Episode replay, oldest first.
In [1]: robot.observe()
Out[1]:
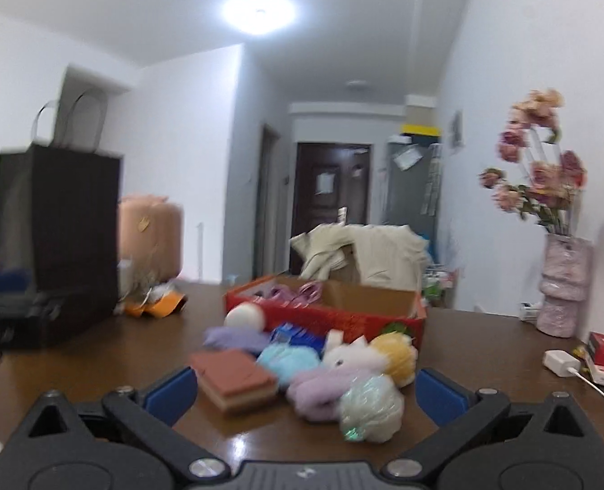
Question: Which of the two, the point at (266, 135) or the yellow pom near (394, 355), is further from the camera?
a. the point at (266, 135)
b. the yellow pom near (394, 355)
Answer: a

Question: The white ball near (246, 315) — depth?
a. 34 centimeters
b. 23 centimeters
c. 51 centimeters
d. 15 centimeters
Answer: c

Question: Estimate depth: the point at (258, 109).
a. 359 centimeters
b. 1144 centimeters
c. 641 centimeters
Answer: a

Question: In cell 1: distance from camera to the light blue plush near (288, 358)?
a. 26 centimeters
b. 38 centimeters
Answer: b

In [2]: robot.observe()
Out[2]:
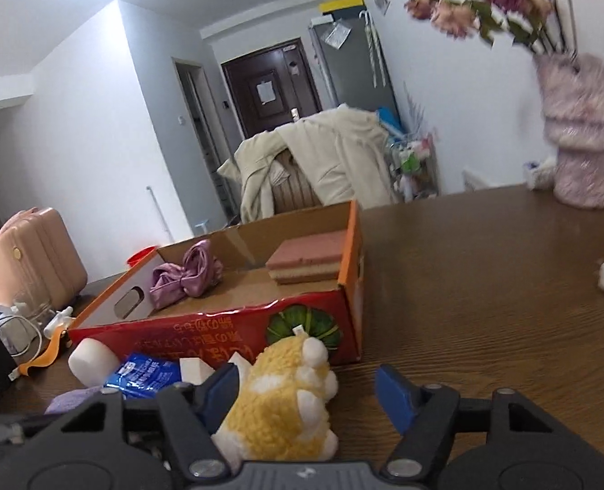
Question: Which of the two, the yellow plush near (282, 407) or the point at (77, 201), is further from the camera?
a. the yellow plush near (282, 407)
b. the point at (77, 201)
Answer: b

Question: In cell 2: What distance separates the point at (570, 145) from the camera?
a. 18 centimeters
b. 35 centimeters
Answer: b

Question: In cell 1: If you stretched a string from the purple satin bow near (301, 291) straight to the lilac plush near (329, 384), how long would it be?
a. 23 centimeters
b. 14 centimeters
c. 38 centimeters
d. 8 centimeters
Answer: c

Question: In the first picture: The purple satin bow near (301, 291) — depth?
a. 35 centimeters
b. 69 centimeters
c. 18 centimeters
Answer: b

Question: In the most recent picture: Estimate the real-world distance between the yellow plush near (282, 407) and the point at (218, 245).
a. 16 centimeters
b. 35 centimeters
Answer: b

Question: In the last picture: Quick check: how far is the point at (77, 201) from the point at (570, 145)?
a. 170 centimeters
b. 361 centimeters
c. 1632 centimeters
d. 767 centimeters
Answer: b

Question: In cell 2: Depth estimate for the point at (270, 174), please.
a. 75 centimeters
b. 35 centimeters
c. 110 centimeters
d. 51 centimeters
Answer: c

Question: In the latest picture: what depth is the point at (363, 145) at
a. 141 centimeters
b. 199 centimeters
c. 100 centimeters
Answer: c

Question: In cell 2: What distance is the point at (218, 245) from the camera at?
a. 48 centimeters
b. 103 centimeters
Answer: a

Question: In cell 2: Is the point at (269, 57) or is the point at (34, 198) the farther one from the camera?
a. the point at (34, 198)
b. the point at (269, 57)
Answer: b

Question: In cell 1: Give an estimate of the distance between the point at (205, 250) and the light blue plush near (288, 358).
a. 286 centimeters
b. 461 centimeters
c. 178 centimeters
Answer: a

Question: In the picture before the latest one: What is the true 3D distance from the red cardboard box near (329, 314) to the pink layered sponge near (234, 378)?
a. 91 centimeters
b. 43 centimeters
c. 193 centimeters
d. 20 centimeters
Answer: d

